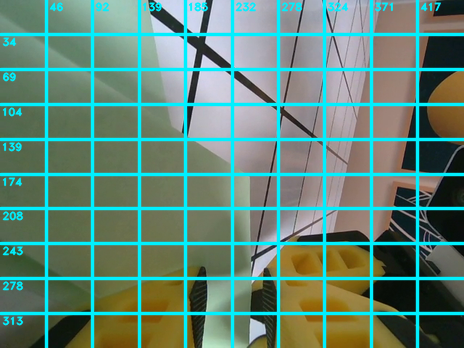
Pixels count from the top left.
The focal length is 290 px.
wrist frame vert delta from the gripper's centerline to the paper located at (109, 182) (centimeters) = 4.1 up
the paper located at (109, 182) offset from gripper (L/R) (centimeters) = 3.0 to the left
